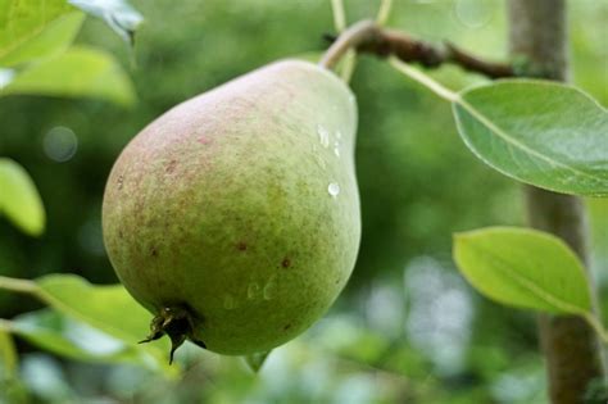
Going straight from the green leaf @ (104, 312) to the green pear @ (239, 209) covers 12.2 centimeters.
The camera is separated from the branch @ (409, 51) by 40.7 centimeters.
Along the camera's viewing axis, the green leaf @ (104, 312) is 40.0 centimeters out.
